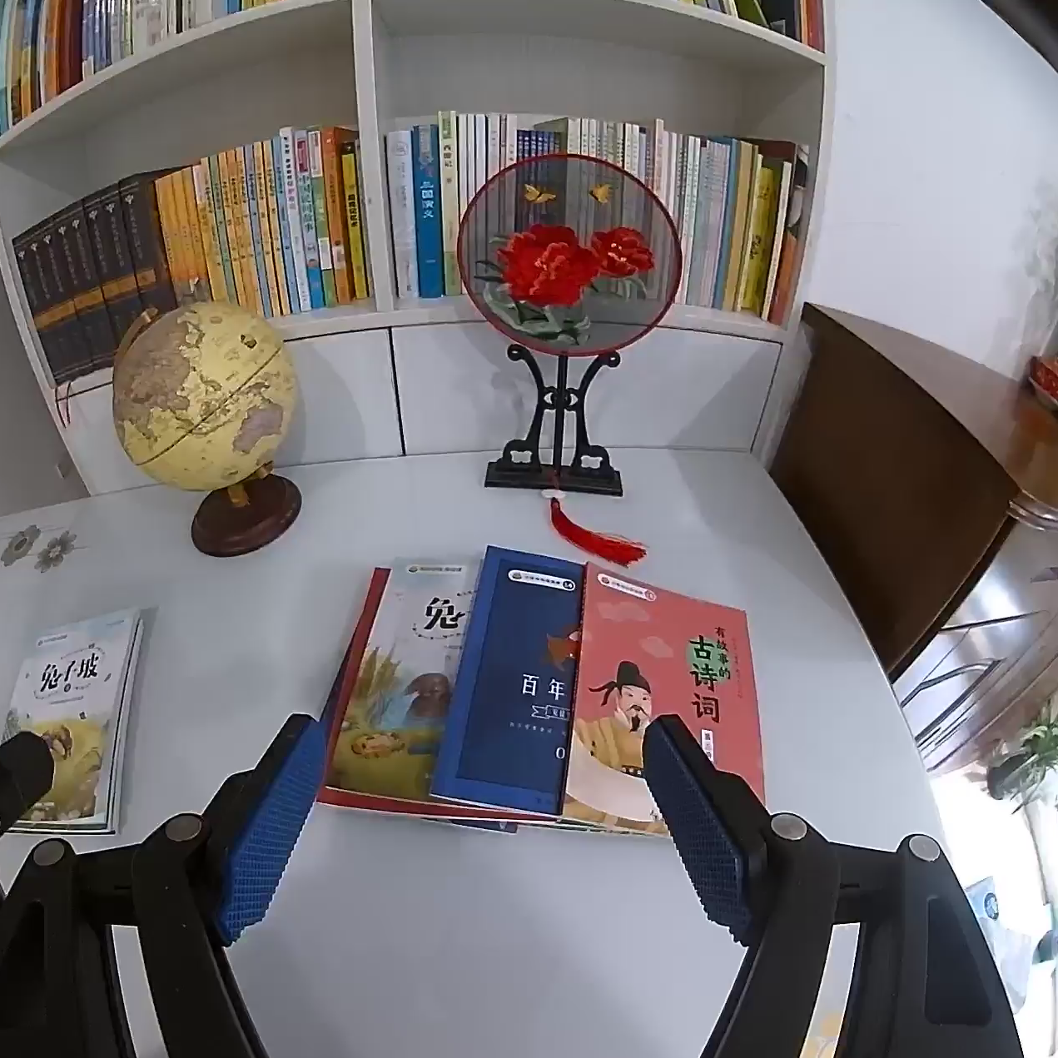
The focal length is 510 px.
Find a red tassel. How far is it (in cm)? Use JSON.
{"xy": [609, 548], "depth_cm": 49.7}
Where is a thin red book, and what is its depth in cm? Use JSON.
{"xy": [656, 653], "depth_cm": 39.1}
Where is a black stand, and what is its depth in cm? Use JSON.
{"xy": [526, 473], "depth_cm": 56.6}
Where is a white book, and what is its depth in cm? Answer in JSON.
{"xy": [411, 288], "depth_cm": 50.5}
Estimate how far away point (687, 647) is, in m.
0.40
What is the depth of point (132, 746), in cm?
35.4
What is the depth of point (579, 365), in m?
0.51
